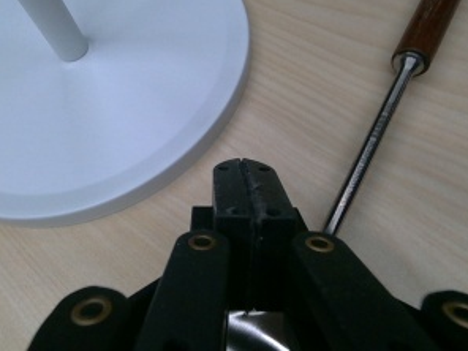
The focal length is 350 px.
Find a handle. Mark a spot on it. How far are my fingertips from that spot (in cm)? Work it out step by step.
Where the fingertips would meet: at (233, 181), depth ≈ 11.2 cm
Handle: at (429, 22), depth ≈ 16.4 cm
Forward = object depth − fingertip depth = 16.4 − 11.2 = 5.2 cm
Right of the fingertips ≈ 9.8 cm
Down from the fingertips ≈ -7.3 cm
Total distance = √(forward² + right² + down²) = √(5.2² + 9.8² + (-7.3)²) = 13.3 cm
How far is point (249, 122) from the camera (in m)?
0.176
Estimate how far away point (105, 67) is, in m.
0.198
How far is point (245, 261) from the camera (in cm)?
7.8
